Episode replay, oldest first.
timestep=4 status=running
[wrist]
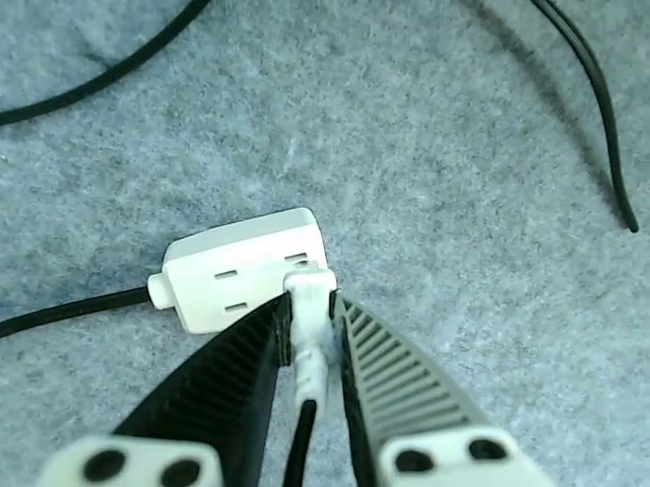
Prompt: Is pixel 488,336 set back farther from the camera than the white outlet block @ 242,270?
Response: Yes.

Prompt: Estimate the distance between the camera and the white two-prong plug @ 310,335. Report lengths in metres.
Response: From where the picture was taken, the white two-prong plug @ 310,335 is about 0.123 m away.

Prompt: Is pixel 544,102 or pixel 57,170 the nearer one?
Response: Of pixel 544,102 and pixel 57,170, nearest the camera position is pixel 57,170.

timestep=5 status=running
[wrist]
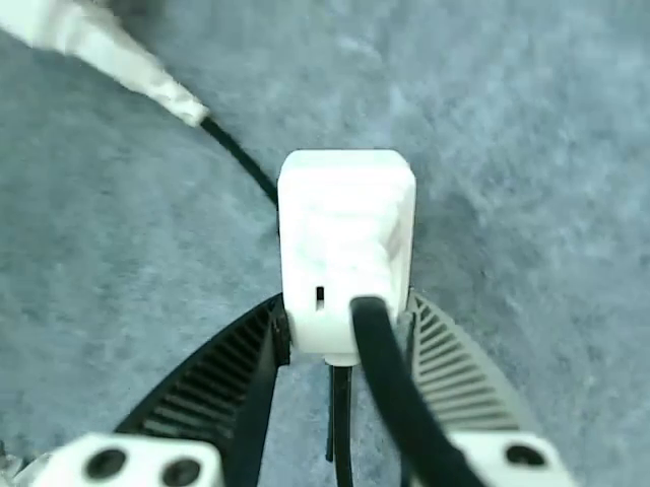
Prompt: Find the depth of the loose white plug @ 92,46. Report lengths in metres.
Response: Along the camera's viewing axis, the loose white plug @ 92,46 is 0.119 m out.

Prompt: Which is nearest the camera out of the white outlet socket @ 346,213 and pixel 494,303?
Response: Between the white outlet socket @ 346,213 and pixel 494,303, the one closer to the camera is the white outlet socket @ 346,213.

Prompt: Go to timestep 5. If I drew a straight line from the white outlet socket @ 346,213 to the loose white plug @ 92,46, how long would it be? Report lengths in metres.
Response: The loose white plug @ 92,46 lies at a distance from the white outlet socket @ 346,213 of about 0.080 m.

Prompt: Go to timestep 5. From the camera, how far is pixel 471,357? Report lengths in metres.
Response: The distance between the camera and pixel 471,357 comes out to 0.099 m.

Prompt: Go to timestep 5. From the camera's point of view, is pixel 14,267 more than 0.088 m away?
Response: Yes.

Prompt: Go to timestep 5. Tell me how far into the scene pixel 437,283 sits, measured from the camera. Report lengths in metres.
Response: The range from the camera to pixel 437,283 is 0.150 m.

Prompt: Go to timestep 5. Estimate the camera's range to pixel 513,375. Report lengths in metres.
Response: The depth of pixel 513,375 is 0.157 m.

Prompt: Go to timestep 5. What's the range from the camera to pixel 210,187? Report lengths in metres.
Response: The picture puts pixel 210,187 at a depth of 0.150 m.

